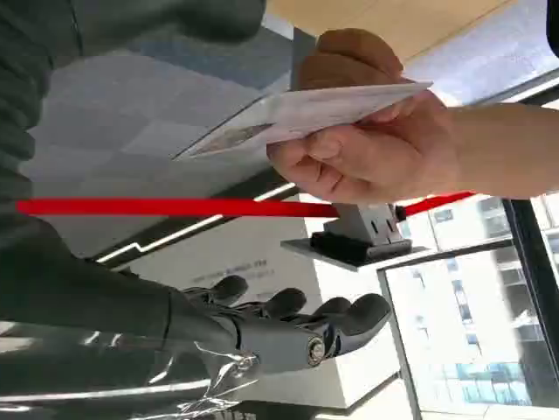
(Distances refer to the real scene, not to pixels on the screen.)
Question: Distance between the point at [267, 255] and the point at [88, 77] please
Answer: Roughly 2.02 meters.

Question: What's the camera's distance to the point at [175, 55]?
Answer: The depth is 1.57 meters.

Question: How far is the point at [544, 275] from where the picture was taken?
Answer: Depth: 2.64 meters.

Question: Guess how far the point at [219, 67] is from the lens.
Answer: I'd estimate 1.72 meters.

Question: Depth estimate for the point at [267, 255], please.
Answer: The camera is 3.25 meters from the point at [267, 255].

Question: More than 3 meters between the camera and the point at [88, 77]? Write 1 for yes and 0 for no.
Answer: 0

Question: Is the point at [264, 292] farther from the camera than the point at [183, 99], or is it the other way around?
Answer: The point at [264, 292] sits farther back.

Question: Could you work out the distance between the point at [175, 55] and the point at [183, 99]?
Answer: About 0.37 meters, straight-line.

